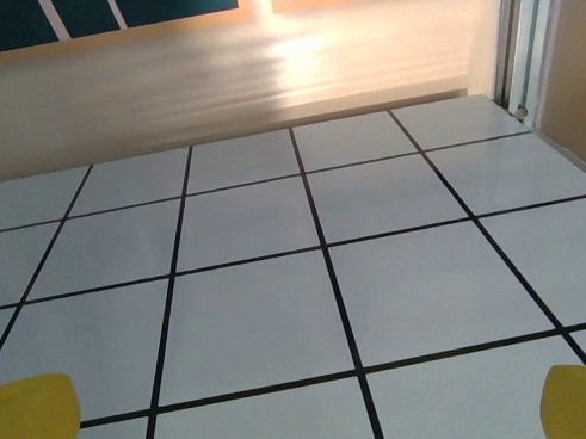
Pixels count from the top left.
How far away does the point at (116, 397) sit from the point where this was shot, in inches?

9.1in from the camera.

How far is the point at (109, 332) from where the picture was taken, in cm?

27.0cm, roughly.

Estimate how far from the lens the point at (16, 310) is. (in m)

Depth: 0.299m.

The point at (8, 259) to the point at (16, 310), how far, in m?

Looks like 0.065m.

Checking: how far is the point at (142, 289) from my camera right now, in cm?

Maybe 29.8cm.

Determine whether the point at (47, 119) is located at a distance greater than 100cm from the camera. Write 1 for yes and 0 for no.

0

